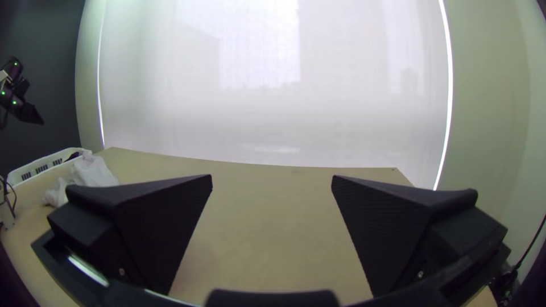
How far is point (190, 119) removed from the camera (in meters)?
0.748

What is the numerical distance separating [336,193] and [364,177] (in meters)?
0.419

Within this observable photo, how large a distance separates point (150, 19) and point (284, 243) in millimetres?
1044

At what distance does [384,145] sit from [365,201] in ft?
2.163

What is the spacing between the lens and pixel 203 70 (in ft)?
2.285

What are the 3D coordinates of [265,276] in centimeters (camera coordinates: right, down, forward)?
(-1.0, 18.7, 19.9)

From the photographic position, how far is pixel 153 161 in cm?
59.1

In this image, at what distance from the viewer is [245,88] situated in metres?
0.680

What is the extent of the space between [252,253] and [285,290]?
0.268 ft

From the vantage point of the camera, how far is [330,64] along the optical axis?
0.609 meters

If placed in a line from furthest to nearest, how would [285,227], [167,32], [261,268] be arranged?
[167,32] > [285,227] > [261,268]

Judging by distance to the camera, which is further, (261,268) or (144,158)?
(144,158)

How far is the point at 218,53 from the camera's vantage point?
0.673m

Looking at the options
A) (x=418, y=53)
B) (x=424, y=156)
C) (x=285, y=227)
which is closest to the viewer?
(x=285, y=227)

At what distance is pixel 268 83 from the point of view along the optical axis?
661mm

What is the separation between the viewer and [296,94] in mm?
650

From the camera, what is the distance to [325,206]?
1.179 feet

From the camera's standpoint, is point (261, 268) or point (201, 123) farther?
point (201, 123)

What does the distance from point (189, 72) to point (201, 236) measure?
637 mm

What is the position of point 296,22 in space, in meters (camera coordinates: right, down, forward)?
(0.080, -0.373, 0.599)

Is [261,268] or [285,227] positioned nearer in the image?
[261,268]

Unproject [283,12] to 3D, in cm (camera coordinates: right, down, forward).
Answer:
(3.6, -41.4, 60.0)

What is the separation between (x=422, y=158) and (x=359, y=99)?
363 mm
